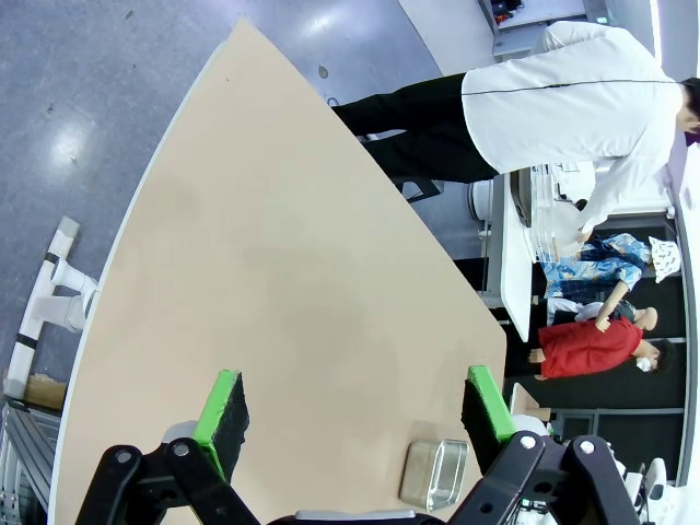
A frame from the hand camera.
Measured from the camera, the closer of pixel (317,79) and pixel (678,338) is pixel (317,79).
The table at (284,273) lies at a distance from pixel (136,431) of about 20.5 centimetres.
For the table at (284,273) versus pixel (450,443), closer to the camera is the table at (284,273).
Measured in 3D, the distance from pixel (450,443) to the person at (569,103) is 90.6 centimetres.
In this image, the person at (569,103) is behind pixel (136,431) by roughly 65.7 centimetres.
The camera depth at pixel (38,45) is 71.5 centimetres.
